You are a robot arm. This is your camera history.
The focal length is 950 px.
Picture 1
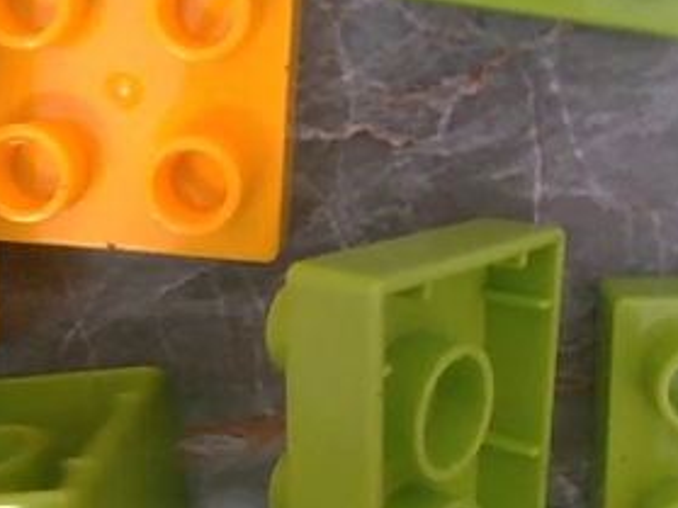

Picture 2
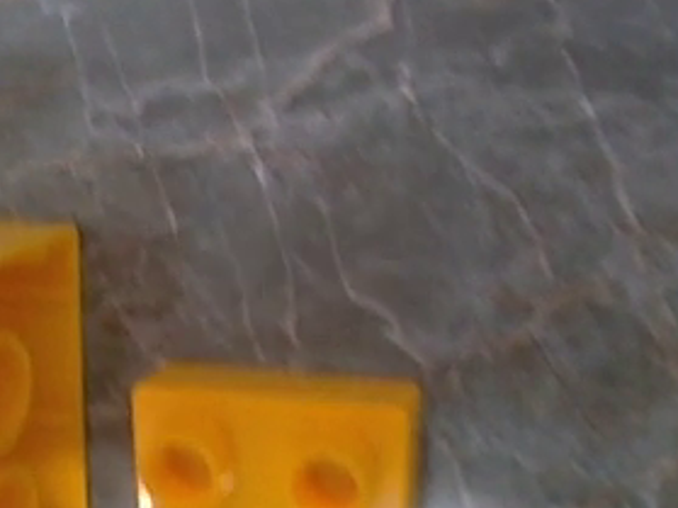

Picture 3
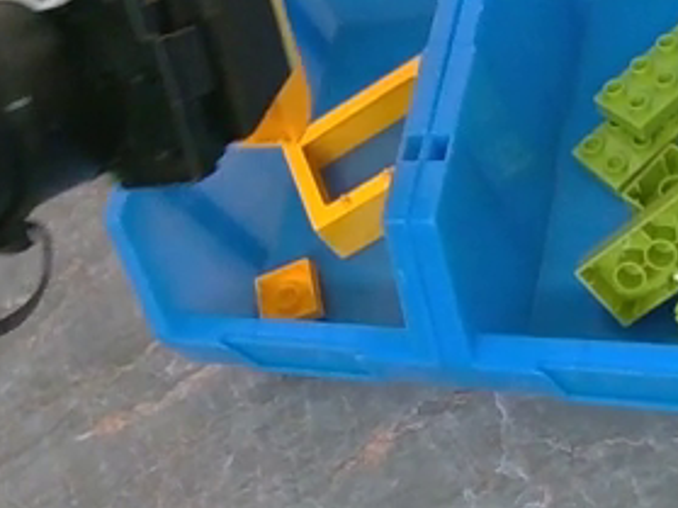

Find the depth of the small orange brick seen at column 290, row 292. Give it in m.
0.485 m
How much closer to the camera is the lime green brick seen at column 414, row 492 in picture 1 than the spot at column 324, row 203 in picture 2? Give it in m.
0.023 m
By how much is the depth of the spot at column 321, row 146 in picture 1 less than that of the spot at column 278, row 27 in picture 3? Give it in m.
0.216 m
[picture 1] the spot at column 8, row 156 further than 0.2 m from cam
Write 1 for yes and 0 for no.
0
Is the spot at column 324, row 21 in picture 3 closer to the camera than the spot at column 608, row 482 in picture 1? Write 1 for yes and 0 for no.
0
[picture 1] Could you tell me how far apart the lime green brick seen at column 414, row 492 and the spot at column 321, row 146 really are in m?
0.038 m
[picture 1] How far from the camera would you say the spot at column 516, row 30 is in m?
0.097 m
